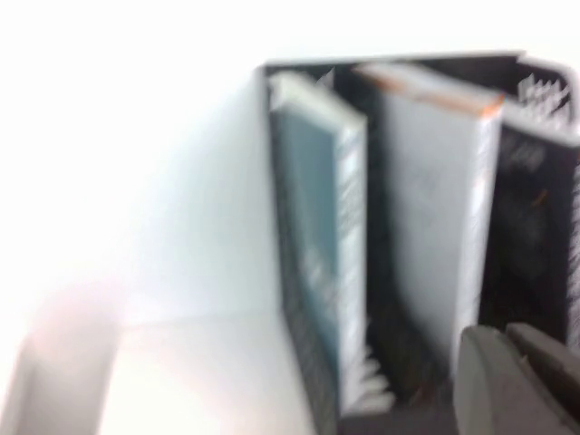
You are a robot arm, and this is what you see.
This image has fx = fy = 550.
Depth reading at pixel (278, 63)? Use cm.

Roughly 50.8 cm from the viewpoint.

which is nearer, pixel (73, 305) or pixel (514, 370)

Pixel (514, 370), by the look of it.

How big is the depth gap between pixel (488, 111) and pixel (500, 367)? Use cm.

My estimate is 23.9 cm.

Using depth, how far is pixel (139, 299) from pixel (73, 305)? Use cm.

6.6 cm

